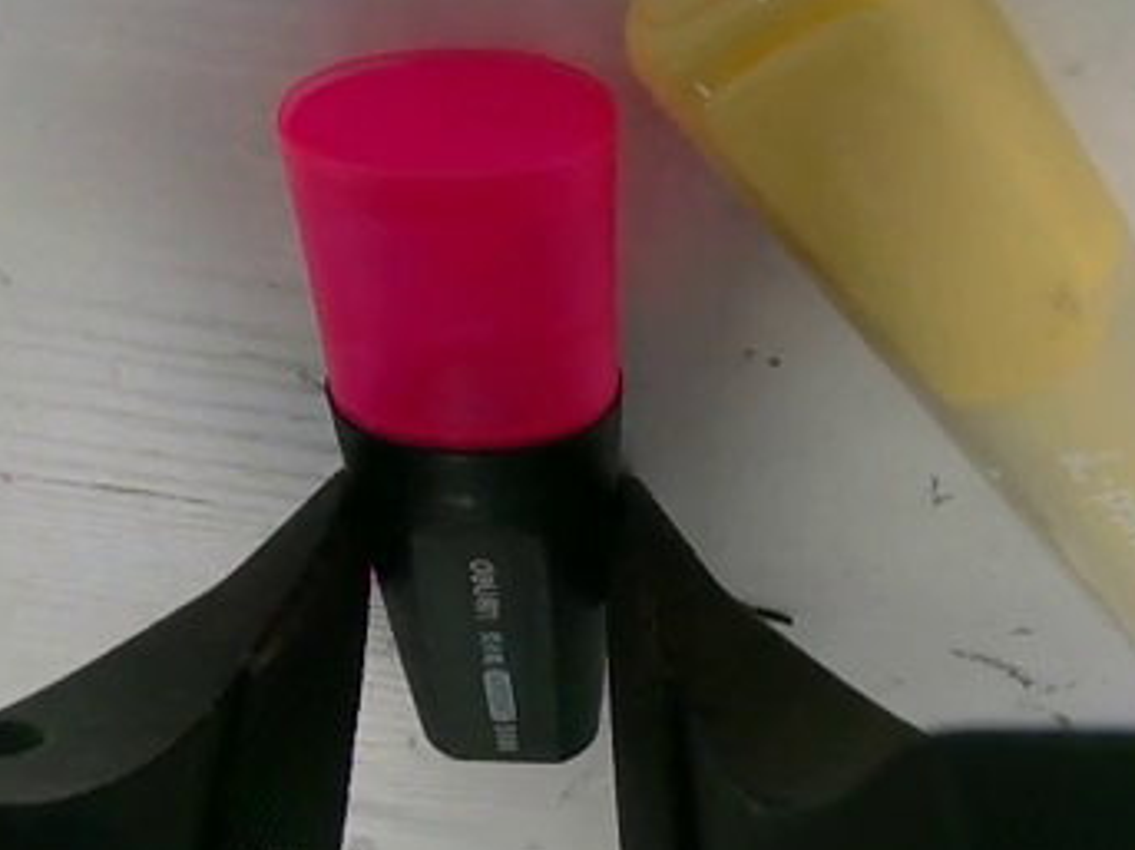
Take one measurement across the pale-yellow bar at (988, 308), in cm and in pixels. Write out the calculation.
True size ≈ 2.2 cm
Edge pixels: (900, 375), (1119, 210)
Size in the image = sqrt((1119 - 900)^2 + (375 - 210)^2) = 274 px
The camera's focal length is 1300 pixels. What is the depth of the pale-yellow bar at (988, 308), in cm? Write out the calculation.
Distance = focal length * true size / size in the image = 1300 * 2.2 / 274 = 10.4 cm
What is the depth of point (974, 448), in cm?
12.6
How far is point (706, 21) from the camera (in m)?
0.092
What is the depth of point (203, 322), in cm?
12.7
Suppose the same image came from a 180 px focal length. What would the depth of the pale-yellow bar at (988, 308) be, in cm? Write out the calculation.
Distance = focal length * true size / size in the image = 180 * 2.2 / 274 = 1.4 cm
